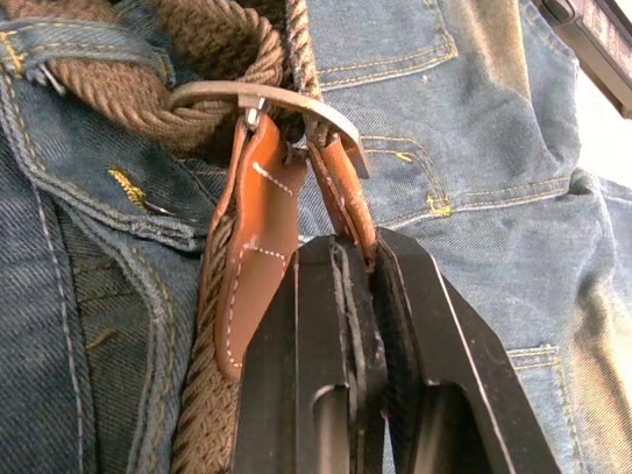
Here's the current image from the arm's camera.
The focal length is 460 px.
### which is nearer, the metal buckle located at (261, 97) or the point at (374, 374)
The nearer one is the point at (374, 374).

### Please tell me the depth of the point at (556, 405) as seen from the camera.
21.9 cm or so.

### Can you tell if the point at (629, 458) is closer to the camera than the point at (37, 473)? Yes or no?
No

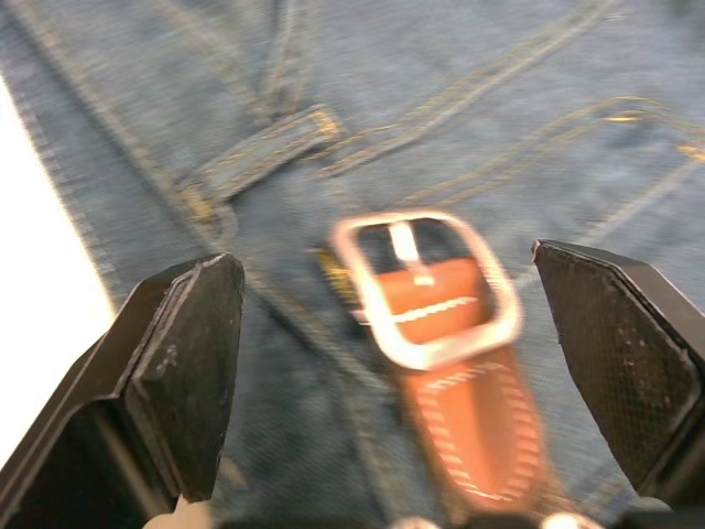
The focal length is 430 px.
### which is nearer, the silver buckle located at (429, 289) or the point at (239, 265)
The nearer one is the point at (239, 265).

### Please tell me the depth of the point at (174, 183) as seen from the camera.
13.9 cm or so.

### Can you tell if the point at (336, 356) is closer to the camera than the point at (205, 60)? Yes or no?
Yes

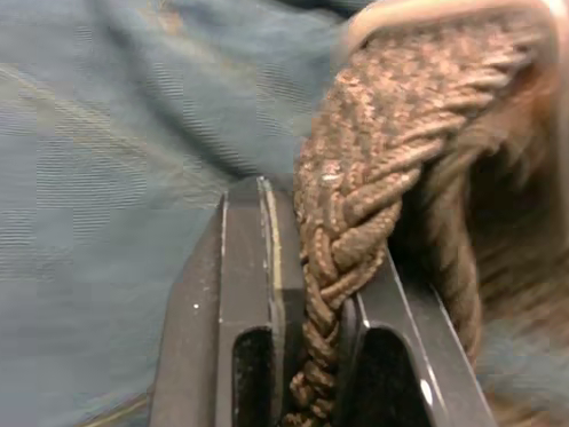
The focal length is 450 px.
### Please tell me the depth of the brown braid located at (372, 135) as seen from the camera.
6.3 cm or so.

